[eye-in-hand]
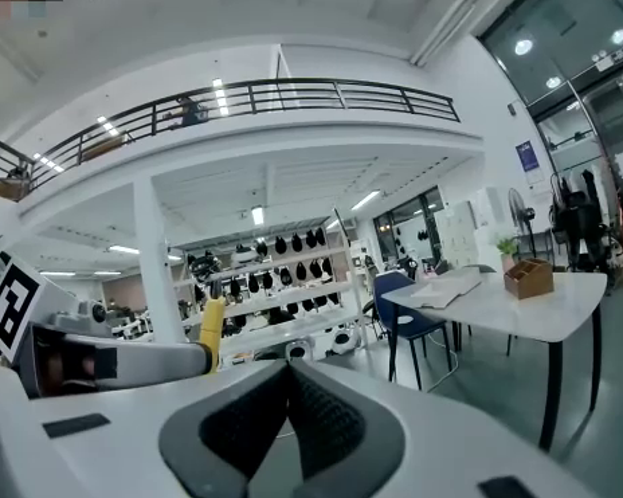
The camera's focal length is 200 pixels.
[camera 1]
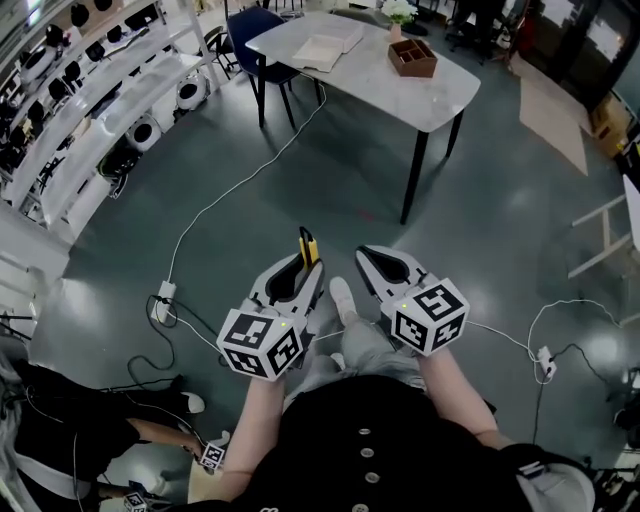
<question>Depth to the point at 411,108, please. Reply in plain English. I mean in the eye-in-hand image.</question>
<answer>Approximately 2.98 m.</answer>
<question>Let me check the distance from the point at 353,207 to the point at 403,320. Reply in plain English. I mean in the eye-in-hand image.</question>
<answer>Just about 4.08 m.</answer>
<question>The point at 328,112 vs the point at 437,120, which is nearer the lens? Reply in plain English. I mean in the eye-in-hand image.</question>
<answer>The point at 328,112, I think.</answer>
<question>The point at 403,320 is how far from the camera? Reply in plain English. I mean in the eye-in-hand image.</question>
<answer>Somewhere near 1.57 m.</answer>
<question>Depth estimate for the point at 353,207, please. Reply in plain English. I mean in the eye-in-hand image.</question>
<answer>It's 5.27 m away.</answer>
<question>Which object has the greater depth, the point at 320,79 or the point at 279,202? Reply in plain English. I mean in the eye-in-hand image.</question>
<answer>The farther one is the point at 279,202.</answer>
